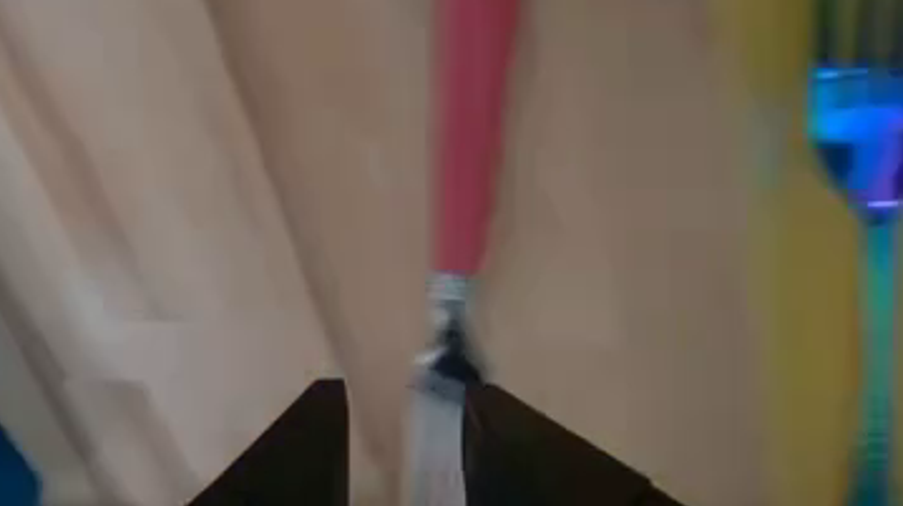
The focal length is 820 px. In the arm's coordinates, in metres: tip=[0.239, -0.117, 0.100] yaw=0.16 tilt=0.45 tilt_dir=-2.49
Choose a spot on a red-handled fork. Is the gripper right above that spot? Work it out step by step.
Red-handled fork: pixel (471, 79)
Where the gripper would land: (578, 133)
Offset right in the picture ≈ -0.025 m
Offset up in the picture ≈ 0.013 m
Picture right, in the arm's axes = (cos(yaw), sin(yaw)) = (cos(0.16), sin(0.16)) = (0.987, 0.159)
Picture up, in the arm's axes = (-sin(yaw), cos(yaw)) = (-0.159, 0.987)
Move = offset right × picture right + offset up × picture up = -0.025 × (0.987, 0.159) + 0.013 × (-0.159, 0.987) = (-0.027, 0.009) m
New position = tip + move = (0.239, -0.117) + (-0.027, 0.009) = (0.212, -0.108) m
Distance to move = √((-0.027)² + 0.009²) = 0.028 m
Lined up (within 0.02 m)? 0.028 ≥ 0.02, so no
